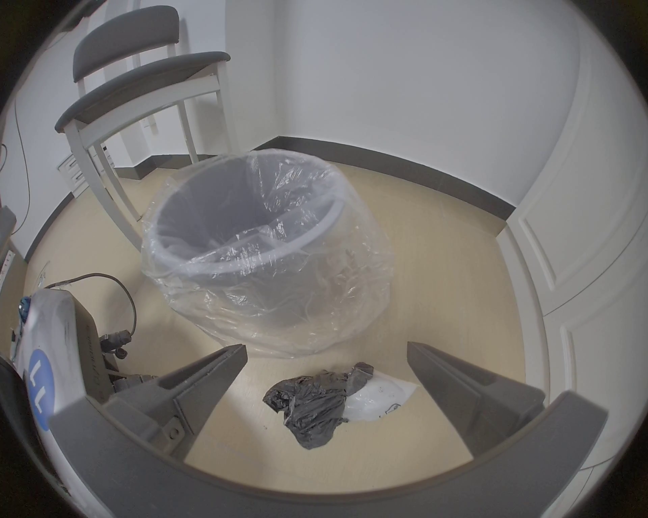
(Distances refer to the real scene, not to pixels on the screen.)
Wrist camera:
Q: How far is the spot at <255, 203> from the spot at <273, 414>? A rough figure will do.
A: I get 35 cm.
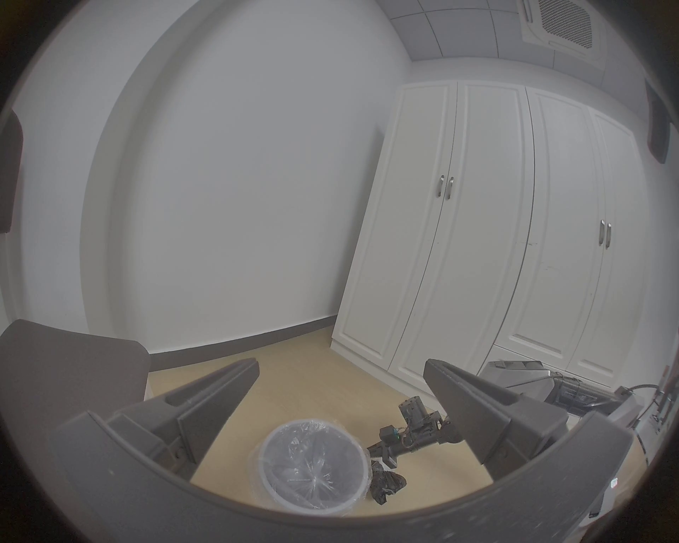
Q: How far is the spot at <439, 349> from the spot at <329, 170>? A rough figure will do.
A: I get 108 cm.
